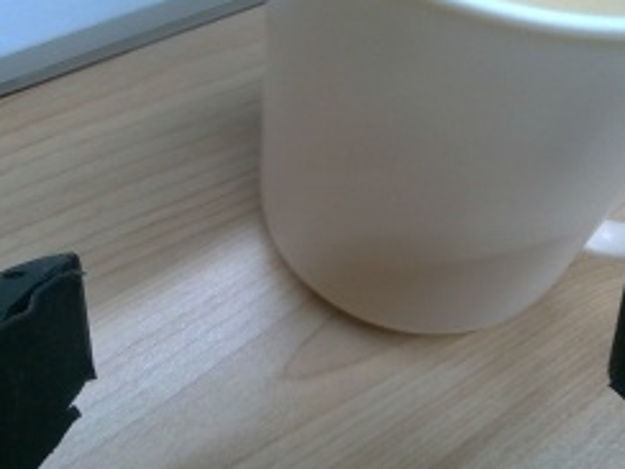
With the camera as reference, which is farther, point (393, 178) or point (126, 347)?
point (126, 347)

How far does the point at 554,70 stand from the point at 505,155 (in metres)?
0.02

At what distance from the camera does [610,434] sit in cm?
13.3

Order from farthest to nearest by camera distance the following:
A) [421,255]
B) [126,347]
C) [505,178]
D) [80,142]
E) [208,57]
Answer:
[208,57] > [80,142] > [126,347] > [421,255] > [505,178]

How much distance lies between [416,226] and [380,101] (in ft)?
0.09

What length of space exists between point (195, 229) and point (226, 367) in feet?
0.14

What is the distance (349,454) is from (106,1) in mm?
162

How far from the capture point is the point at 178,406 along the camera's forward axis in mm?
128

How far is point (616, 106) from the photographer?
0.08m

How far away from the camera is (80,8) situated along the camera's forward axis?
0.18 metres

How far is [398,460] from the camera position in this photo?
12.6cm

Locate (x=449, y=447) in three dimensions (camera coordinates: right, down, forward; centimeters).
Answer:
(3.1, 4.9, 12.8)

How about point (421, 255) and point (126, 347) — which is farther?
point (126, 347)

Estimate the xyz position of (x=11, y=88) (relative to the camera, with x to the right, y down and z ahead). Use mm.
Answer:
(-98, -48, 178)

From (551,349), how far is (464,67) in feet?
0.31

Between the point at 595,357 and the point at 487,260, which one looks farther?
the point at 595,357

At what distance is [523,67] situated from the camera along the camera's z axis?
7.3 centimetres

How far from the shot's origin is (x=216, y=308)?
0.14 m

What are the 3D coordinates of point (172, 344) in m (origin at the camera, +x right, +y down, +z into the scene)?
(-0.035, 0.027, 0.136)

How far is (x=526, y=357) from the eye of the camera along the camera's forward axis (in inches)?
5.62

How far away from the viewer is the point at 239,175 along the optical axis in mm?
168

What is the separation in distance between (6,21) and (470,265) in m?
0.16

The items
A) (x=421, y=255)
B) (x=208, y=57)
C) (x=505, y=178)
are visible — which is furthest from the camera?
(x=208, y=57)
